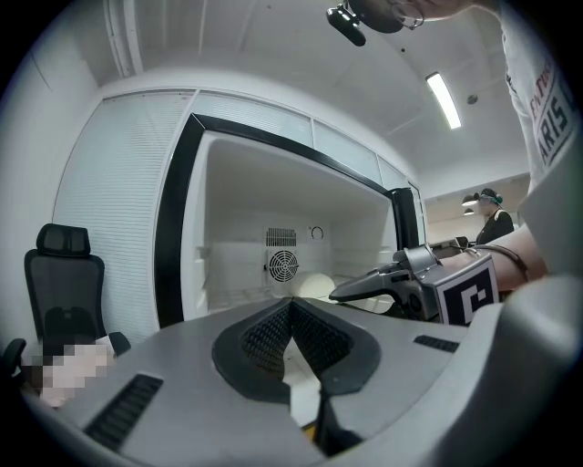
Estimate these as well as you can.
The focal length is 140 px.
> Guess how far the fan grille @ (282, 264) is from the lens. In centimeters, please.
33.9 cm
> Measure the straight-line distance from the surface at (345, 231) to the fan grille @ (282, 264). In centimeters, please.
20.4 cm
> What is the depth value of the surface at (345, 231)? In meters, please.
0.385 m
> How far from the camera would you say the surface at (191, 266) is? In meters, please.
0.088 m
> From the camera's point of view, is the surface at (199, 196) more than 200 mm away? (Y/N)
N
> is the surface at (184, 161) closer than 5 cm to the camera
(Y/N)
N
